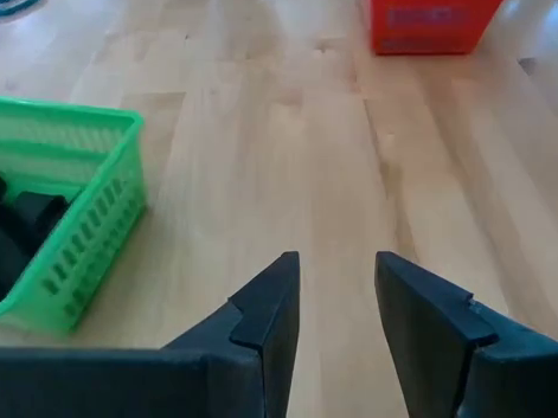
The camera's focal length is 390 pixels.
To aim straight at the green basket located at [58, 147], how far up or down in the end effector's frame should the gripper travel (inches)? Format: JSON Use signs: + is down.
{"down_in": -0.6}
To aim straight at the red basket located at [422, 21], how far up or down in the end effector's frame should the gripper travel (inches)? Format: JSON Use signs: + is down.
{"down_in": -3.6}
What's the distance from my viewpoint to the red basket located at [422, 21] (inches)? Format: JSON
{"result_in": 12.1}
Distance the end effector must still advance to draw even with the green basket located at [58, 147] (inches)? Format: JSON
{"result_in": 4.6}
What's the lateral misalignment of the green basket located at [58, 147] relative to the jaws (inches)? Format: JSON Positive means right.
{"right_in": -5.8}
What is the lateral distance, with direction, from the gripper tips to the red basket located at [422, 21] (inches)? Format: JSON Use signs: + is right.
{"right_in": 3.3}
